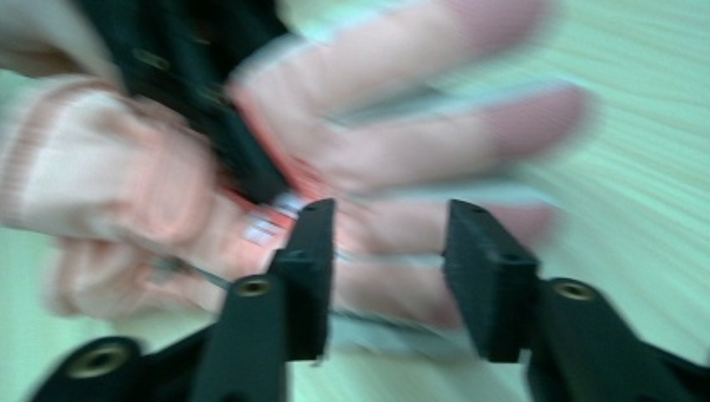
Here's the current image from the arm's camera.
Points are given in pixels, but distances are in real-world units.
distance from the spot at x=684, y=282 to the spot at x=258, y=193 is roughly 0.17 meters
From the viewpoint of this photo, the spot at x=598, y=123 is 0.19 meters away.
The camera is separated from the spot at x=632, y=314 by 0.14 meters.
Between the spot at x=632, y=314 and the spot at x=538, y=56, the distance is 0.16 meters.
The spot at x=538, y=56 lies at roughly 0.23 meters from the camera.
